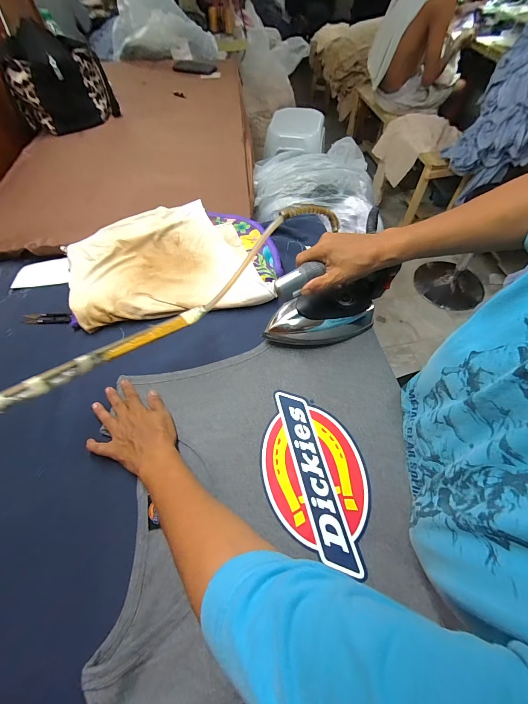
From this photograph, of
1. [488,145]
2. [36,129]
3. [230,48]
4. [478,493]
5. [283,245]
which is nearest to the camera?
[478,493]

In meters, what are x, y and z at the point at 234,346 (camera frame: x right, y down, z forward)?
(-0.051, -0.010, 0.490)

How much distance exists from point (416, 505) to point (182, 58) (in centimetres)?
181.6

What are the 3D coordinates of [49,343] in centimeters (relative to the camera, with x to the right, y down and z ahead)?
(-38.0, -1.5, 49.3)

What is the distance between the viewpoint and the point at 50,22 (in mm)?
959

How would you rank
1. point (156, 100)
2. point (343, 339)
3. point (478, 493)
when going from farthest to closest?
point (156, 100)
point (343, 339)
point (478, 493)

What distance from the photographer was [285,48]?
1.88 m

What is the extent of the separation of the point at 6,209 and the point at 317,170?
775 mm

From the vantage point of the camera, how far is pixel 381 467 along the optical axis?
0.37 metres

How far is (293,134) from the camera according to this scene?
4.549 feet

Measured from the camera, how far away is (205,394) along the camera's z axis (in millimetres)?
435

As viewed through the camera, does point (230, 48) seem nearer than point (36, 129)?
No

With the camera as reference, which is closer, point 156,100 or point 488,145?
point 156,100

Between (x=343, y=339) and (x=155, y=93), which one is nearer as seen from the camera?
(x=343, y=339)

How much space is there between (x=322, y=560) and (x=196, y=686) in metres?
0.17

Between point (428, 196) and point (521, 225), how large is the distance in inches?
89.82

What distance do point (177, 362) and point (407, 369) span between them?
3.976 feet

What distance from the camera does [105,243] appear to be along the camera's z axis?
560 millimetres

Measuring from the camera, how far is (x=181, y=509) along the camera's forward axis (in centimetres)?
26.5

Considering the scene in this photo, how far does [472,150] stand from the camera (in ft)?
4.33

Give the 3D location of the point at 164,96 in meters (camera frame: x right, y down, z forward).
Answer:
(-0.359, -0.922, 1.004)

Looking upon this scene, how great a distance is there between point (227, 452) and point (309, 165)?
2.505 feet

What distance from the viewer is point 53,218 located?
706mm
